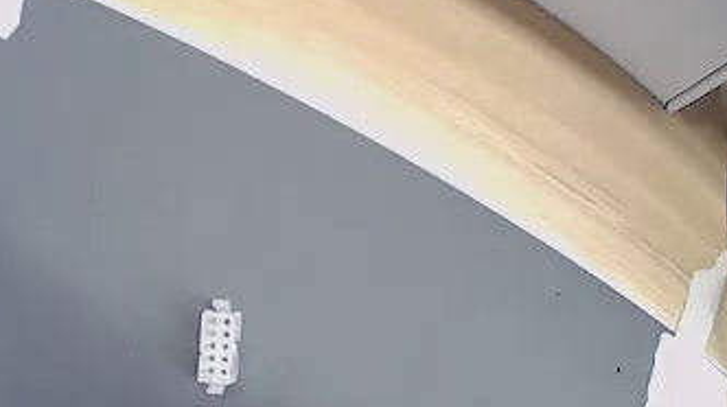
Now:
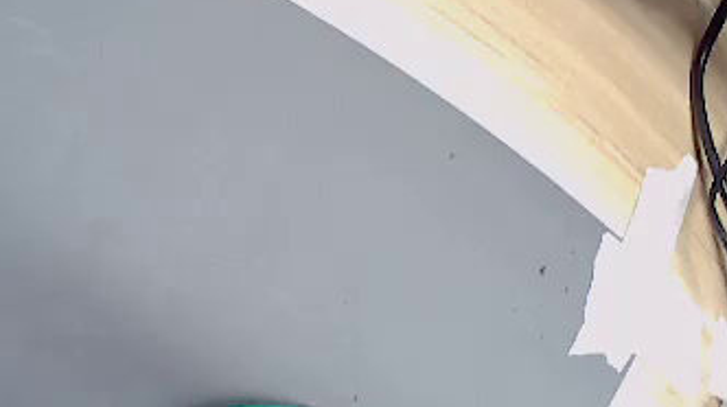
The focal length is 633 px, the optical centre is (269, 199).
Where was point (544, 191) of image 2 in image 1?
[618, 308]
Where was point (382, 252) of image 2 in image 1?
[504, 376]
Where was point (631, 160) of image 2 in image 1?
[682, 267]
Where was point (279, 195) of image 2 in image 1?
[427, 342]
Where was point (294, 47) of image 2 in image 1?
[432, 216]
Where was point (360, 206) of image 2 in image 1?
[488, 343]
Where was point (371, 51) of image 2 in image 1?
[492, 213]
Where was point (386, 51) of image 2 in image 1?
[503, 212]
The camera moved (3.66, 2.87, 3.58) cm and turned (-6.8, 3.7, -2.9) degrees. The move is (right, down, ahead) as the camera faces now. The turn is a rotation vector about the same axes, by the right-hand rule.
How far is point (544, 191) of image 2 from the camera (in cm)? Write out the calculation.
In image 1: (618, 308)
Lens distortion: too large to triangulate
Depth ~ 18.3 cm
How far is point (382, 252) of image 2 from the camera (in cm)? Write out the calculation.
In image 1: (504, 376)
Lens distortion: too large to triangulate
Depth ~ 17.9 cm
